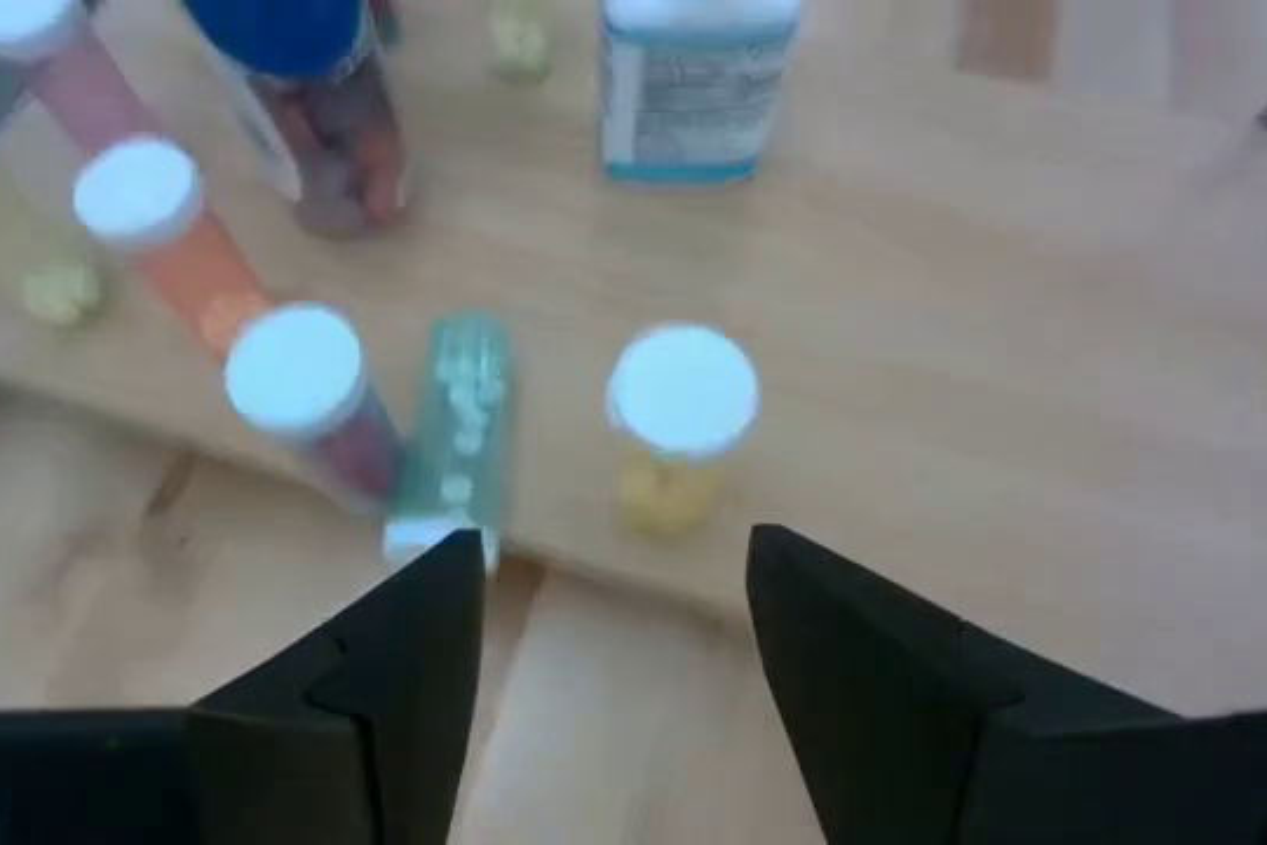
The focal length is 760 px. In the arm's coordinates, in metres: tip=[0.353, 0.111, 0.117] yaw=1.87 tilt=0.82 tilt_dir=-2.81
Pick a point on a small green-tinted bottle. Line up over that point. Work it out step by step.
Small green-tinted bottle: at (451, 491)
Spot straight below the gripper: (599, 688)
Offset right in the image ≈ -0.036 m
Offset up in the image ≈ 0.039 m
Image right, in the arm's axes = (cos(yaw), sin(yaw)) = (cos(1.87), sin(1.87)) = (-0.295, 0.956)
Image up, in the arm's axes = (-sin(yaw), cos(yaw)) = (-0.956, -0.295)
Move = offset right · image right + offset up · image up = -0.036 · (-0.295, 0.956) + 0.039 · (-0.956, -0.295) = (-0.027, -0.046) m
Target = tip + move = (0.353, 0.111) + (-0.027, -0.046) = (0.326, 0.065) m
Length of the move = √((-0.027)² + (-0.046)²) = 0.053 m
Lined up before the move (within 0.02 m)? 0.053 ≥ 0.02, so no
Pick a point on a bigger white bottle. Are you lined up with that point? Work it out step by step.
Bigger white bottle: at (695, 50)
Spot straight below the gripper: (599, 688)
Offset right in the image ≈ 0.027 m
Offset up in the image ≈ 0.137 m
Image right, in the arm's axes = (cos(yaw), sin(yaw)) = (cos(1.87), sin(1.87)) = (-0.295, 0.956)
Image up, in the arm's axes = (-sin(yaw), cos(yaw)) = (-0.956, -0.295)
Move = offset right · image right + offset up · image up = 0.027 · (-0.295, 0.956) + 0.137 · (-0.956, -0.295) = (-0.139, -0.015) m
Target = tip + move = (0.353, 0.111) + (-0.139, -0.015) = (0.214, 0.096) m
Length of the move = √((-0.139)² + (-0.015)²) = 0.140 m
Lined up (within 0.02 m)? 0.140 ≥ 0.02, so no
